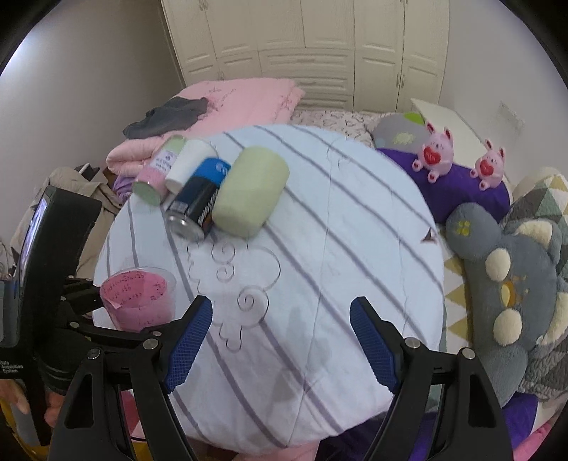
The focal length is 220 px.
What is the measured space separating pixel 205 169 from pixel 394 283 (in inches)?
11.16

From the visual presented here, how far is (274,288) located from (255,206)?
95mm

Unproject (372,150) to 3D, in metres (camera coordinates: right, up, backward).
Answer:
(0.172, 0.172, -0.358)

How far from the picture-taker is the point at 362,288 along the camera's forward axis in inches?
8.88

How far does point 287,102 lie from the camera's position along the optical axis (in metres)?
1.093

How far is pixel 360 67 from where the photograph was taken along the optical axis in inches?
50.47

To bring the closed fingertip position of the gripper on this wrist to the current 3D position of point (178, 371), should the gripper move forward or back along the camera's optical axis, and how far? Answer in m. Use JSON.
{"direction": "back", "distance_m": 0.063}

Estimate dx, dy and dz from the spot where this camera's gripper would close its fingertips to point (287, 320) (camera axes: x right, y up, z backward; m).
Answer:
(0.006, -0.044, -0.088)

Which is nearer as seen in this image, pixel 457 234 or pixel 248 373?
pixel 248 373

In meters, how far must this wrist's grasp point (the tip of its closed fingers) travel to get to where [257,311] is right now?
0.106

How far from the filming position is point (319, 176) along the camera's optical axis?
33.1cm

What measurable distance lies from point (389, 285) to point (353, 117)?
4.702 ft

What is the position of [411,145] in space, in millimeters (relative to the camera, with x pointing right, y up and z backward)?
(617, 457, -820)

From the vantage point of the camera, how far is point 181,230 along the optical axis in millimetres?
267

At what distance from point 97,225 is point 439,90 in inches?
99.97

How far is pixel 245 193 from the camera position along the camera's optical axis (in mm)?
247

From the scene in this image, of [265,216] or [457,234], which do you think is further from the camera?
[457,234]

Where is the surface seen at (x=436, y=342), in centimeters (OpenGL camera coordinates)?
(18.5, -11.8, -18.9)

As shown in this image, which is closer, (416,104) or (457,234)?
(457,234)

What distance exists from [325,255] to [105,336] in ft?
0.759

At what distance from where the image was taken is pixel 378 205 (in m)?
0.286

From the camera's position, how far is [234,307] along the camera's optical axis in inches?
9.08

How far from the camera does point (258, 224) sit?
0.258 meters

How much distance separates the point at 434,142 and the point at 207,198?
594 mm

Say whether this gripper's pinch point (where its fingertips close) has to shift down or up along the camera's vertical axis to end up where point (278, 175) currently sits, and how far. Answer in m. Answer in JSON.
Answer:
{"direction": "up", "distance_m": 0.122}

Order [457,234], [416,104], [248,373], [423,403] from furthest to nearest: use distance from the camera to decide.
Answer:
[416,104], [457,234], [248,373], [423,403]

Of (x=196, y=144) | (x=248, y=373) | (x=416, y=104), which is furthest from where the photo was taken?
(x=416, y=104)
